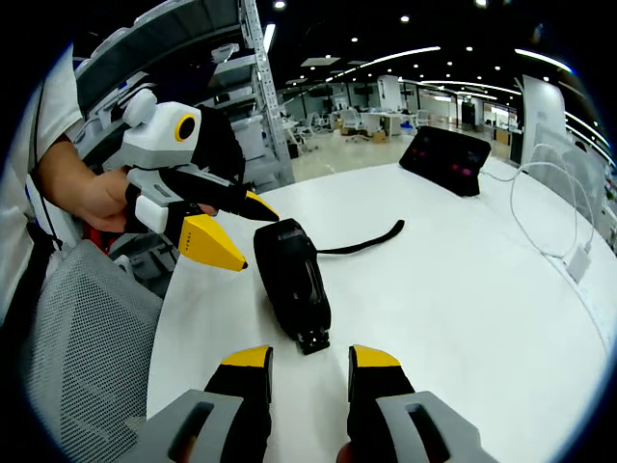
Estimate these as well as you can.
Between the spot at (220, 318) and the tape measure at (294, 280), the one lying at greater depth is the spot at (220, 318).
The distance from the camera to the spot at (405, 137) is 152 inches.
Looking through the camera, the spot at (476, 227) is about 10 inches away.
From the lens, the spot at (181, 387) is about 5 inches away.
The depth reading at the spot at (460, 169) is 13 inches.
